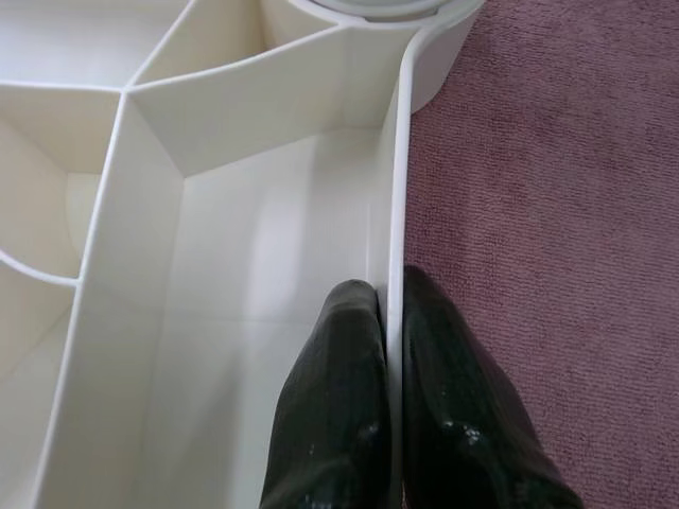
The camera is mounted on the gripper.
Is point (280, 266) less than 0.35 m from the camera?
yes
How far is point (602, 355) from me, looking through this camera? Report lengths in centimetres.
15
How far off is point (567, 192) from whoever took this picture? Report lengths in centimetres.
16
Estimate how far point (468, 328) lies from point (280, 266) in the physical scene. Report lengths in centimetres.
8
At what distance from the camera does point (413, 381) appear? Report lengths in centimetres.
7
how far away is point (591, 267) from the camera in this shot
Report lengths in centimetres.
16
